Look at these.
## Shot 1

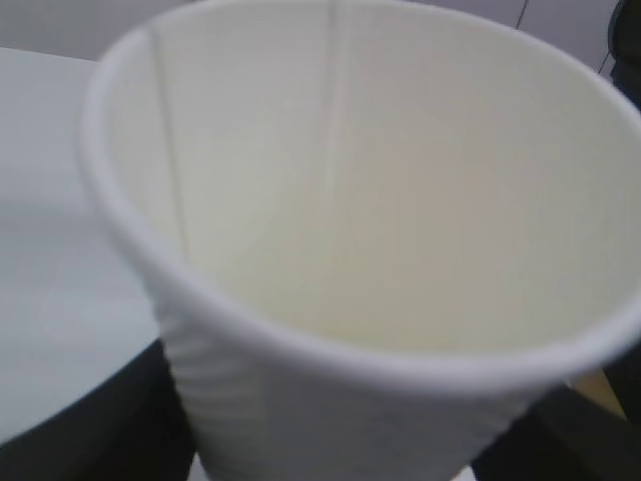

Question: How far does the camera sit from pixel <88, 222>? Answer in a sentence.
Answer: It's about 287 mm away.

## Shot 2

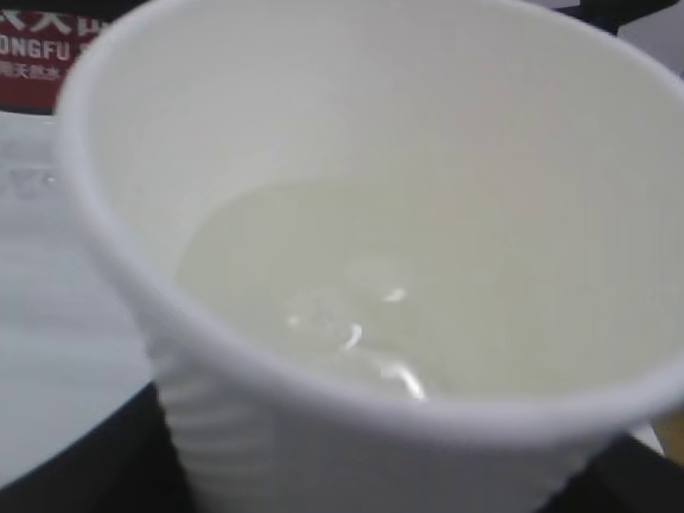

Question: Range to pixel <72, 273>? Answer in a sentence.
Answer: It's about 278 mm away.

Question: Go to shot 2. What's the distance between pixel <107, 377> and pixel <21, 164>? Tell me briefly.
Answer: Estimated: 179 mm.

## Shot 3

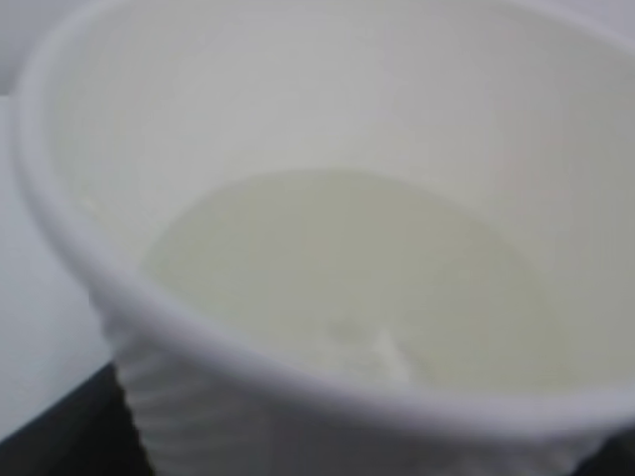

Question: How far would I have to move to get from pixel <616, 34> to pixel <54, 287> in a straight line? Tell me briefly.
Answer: 337 mm or so.

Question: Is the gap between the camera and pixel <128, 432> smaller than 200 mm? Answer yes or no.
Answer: Yes

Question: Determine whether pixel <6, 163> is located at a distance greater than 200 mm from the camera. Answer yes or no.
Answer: Yes

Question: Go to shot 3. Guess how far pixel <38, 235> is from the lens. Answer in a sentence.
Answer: I'd say 215 mm.

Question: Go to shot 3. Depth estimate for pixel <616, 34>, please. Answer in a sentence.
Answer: The camera is 362 mm from pixel <616, 34>.

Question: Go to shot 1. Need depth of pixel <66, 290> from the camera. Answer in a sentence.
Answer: I'd estimate 243 mm.

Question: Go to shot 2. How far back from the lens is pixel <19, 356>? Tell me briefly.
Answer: Roughly 232 mm.

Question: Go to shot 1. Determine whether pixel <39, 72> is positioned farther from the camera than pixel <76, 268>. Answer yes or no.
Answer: Yes

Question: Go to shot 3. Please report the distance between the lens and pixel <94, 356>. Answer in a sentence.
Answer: I'd estimate 179 mm.

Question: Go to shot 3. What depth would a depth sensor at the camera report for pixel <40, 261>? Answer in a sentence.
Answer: I'd say 206 mm.

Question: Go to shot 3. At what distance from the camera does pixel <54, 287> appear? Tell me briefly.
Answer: Somewhere near 198 mm.

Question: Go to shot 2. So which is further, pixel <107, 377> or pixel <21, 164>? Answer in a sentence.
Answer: Pixel <21, 164> is deeper.

